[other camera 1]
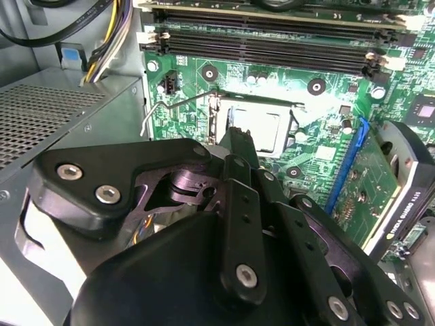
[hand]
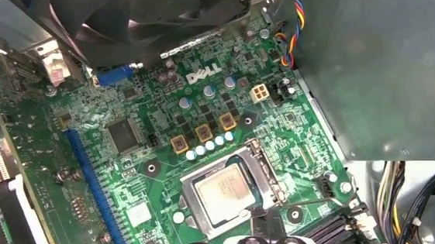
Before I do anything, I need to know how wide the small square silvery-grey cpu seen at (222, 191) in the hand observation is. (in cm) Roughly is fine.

3

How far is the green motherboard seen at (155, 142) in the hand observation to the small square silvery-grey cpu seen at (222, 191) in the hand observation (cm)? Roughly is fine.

6

